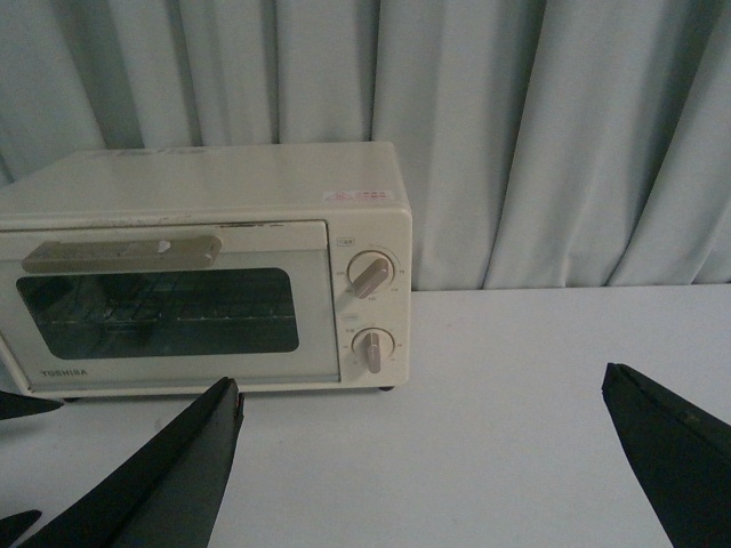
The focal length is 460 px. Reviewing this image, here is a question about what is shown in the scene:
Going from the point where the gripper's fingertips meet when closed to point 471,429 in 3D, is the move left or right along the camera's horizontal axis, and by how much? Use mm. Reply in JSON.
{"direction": "right", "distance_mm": 84}

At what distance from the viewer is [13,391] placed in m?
0.438

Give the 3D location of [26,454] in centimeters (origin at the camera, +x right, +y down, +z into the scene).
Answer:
(-29.2, 15.1, 38.8)

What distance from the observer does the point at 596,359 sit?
47.2cm

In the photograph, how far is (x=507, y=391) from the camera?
1.430ft

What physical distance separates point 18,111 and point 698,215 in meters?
0.748

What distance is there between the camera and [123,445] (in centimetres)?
39.5

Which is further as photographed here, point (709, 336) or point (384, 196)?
point (709, 336)

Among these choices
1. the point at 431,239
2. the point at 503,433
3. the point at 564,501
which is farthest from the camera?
the point at 431,239

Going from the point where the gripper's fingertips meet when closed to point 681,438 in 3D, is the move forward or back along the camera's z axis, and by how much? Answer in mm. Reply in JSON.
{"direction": "back", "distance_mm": 23}

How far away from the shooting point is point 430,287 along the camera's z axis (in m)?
0.583

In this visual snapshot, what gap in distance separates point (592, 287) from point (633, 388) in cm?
55.1

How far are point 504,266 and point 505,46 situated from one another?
24.7 cm

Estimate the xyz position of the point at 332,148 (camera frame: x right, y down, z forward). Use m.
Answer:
(-0.034, -0.136, 0.473)

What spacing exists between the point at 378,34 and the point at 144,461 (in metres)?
0.453

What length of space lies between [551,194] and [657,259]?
173mm

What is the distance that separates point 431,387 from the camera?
1.440 feet

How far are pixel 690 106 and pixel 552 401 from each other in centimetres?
32.7

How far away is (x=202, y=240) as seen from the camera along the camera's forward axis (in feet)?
1.069

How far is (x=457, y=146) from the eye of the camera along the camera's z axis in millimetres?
489

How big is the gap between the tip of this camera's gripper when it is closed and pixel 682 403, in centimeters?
5.3

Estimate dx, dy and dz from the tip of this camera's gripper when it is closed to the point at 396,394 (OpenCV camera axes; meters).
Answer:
(0.021, 0.087, 0.332)

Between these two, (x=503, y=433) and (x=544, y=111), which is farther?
(x=544, y=111)

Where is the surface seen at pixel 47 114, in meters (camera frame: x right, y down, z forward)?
(-0.332, -0.172, 0.469)

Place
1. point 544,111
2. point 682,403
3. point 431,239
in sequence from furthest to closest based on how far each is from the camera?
1. point 431,239
2. point 544,111
3. point 682,403

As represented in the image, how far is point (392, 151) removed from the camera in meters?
0.461
